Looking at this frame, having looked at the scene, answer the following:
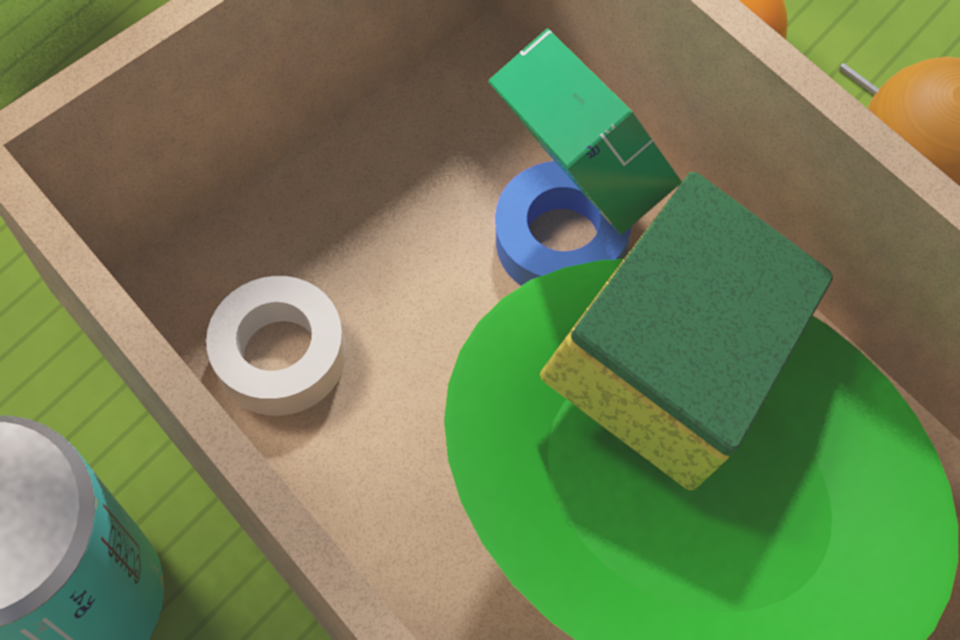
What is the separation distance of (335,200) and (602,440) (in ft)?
0.633

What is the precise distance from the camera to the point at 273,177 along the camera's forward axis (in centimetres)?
63.2

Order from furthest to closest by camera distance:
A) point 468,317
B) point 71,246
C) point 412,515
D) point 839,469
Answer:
point 468,317 > point 412,515 > point 839,469 > point 71,246

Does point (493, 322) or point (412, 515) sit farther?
point (412, 515)

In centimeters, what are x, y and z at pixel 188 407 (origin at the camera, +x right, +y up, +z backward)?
(-9.6, -2.9, -45.7)

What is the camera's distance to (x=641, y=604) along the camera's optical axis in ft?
1.491

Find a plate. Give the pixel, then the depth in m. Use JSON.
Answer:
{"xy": [721, 550], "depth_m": 0.481}

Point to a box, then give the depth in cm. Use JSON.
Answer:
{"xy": [586, 131], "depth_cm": 50.0}

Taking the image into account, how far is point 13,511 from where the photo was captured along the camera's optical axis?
45.3 centimetres

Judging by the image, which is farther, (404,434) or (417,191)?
(417,191)

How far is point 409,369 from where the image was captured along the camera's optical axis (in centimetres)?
58.9

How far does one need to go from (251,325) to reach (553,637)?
183 mm

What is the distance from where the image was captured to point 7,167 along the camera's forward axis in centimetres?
49.9

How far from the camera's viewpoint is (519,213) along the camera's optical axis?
0.599m

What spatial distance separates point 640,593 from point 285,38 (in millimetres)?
272

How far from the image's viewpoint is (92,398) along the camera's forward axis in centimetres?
58.9

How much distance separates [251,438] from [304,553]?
15.0 cm

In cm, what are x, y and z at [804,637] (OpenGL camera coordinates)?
(10.7, -10.5, -45.7)

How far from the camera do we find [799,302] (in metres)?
0.506
